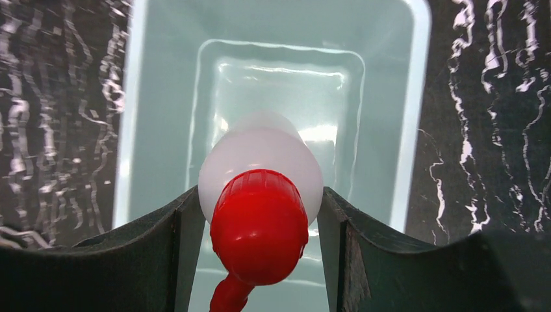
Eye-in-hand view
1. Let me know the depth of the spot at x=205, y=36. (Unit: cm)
29 centimetres
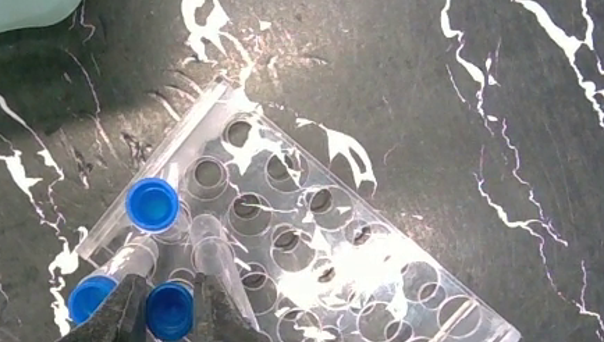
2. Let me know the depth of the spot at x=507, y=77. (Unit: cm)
24 centimetres
